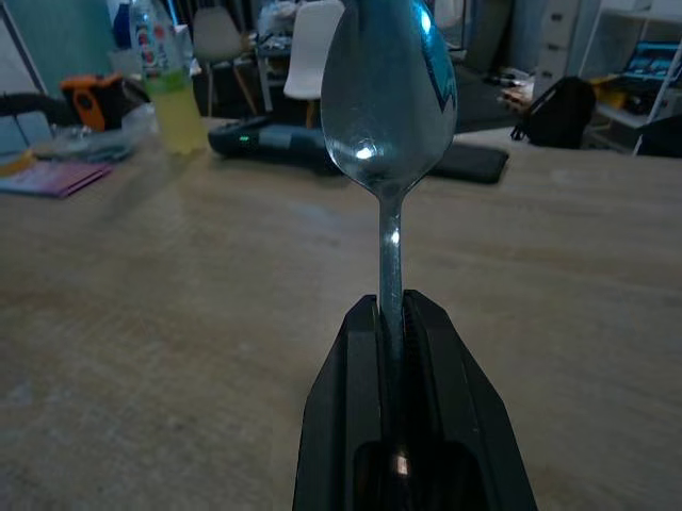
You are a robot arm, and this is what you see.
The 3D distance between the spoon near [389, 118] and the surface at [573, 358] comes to 18 centimetres.
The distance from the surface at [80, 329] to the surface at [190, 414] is 12 centimetres.
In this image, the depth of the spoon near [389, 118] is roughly 12 centimetres.
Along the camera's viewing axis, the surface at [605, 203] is 36 centimetres out.
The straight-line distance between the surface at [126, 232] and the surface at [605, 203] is 41 centimetres.
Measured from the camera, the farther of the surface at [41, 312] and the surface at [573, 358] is the surface at [41, 312].
